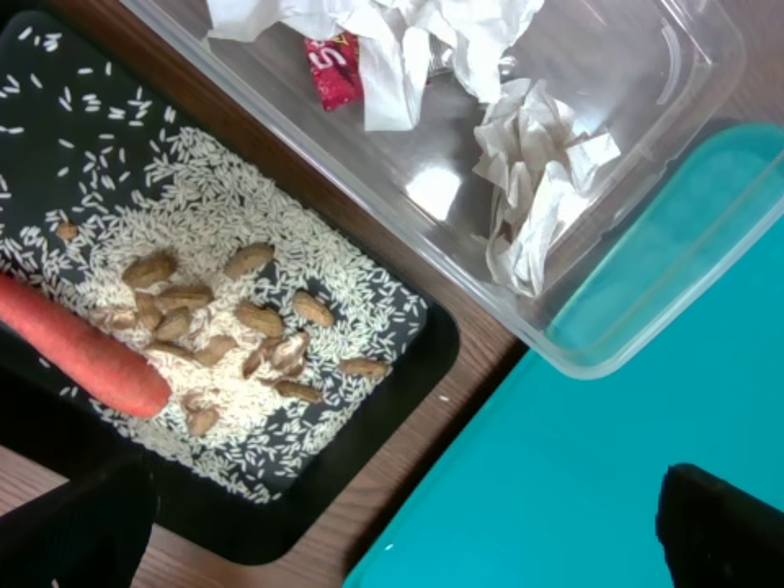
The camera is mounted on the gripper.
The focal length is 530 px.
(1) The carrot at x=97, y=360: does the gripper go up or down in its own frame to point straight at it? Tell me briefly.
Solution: It's down in the gripper's frame.
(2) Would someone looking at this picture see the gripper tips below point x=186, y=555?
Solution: No.
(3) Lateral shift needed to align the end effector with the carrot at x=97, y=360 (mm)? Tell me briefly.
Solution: That's 158 mm to the left.
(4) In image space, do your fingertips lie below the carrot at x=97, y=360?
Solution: Yes.
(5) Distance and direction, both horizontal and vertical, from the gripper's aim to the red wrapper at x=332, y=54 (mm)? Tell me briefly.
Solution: Approximately 32 mm to the left and 65 mm up.
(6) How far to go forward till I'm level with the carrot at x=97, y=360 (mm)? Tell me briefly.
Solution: 155 mm or so.
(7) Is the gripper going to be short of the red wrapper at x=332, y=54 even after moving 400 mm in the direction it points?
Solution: no
